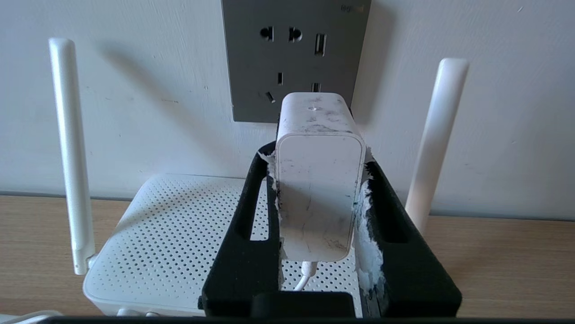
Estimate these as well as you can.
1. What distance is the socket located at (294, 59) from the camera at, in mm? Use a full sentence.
The camera sees the socket located at (294, 59) at a depth of 200 mm.
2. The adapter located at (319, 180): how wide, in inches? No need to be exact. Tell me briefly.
The adapter located at (319, 180) measures 1 in across.
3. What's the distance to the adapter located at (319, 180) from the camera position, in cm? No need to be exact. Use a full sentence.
From the viewpoint of this photo, the adapter located at (319, 180) is 10 cm away.
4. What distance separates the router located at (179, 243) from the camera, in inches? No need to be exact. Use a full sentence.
The z-distance from the camera to the router located at (179, 243) is 9 in.
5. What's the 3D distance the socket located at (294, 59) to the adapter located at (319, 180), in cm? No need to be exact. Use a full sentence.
Measured point to point, the socket located at (294, 59) and the adapter located at (319, 180) are 13 cm apart.
